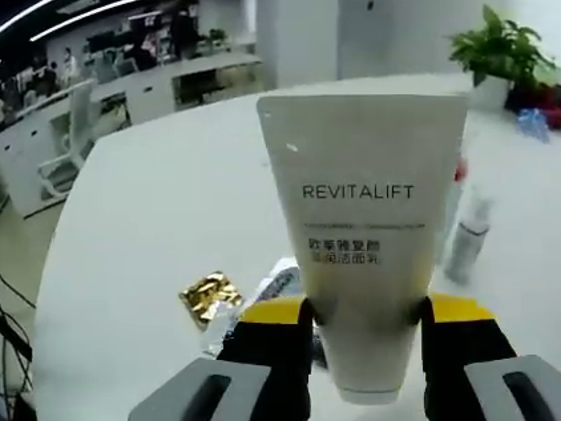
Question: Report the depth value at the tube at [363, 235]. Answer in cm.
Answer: Depth: 7.9 centimeters.

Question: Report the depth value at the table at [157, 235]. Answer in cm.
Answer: Depth: 40.7 centimeters.

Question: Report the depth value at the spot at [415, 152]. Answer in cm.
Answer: Depth: 6.6 centimeters.

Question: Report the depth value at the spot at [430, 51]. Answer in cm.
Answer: Depth: 205.9 centimeters.

